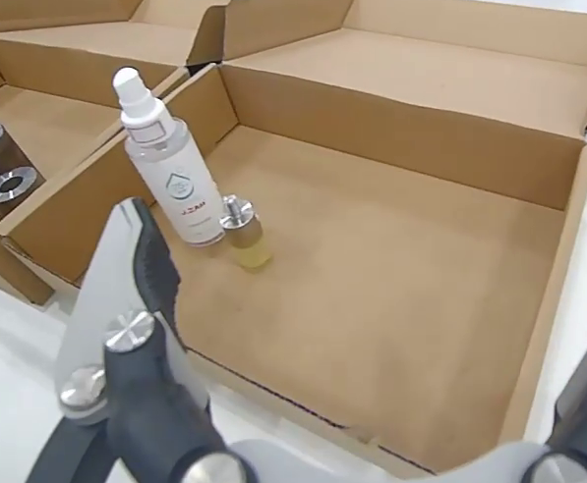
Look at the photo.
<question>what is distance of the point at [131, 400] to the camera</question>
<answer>Roughly 84 millimeters.</answer>
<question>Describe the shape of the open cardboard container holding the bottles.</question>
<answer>It is a shallow rectangular box with an open top.</answer>
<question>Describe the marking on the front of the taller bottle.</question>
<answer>It has a blue droplet-shaped logo with red lettering below it.</answer>
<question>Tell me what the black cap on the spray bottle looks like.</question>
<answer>The cap on the spray bottle is actually white, not black.</answer>
